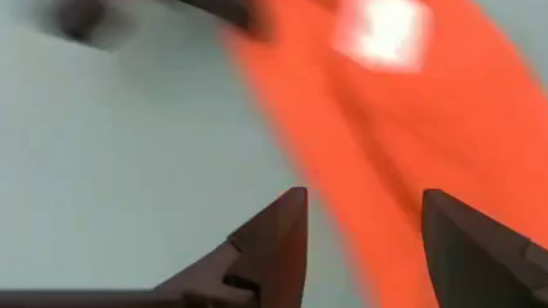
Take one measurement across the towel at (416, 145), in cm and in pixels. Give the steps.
Physical span ≈ 14.3 cm
Endpoints: (323, 197), (535, 79)
Apparent span = √((535 - 323)² + (197 - 79)²) = 243 px
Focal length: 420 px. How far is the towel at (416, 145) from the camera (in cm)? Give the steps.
Depth = focal length × physical span / apparent span = 420 × 14.3 / 243 = 24.7 cm
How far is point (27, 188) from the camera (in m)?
0.302
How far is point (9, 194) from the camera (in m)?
0.303
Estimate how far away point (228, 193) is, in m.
0.263
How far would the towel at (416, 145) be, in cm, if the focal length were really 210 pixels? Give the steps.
Depth = focal length × physical span / apparent span = 210 × 14.3 / 243 = 12.4 cm
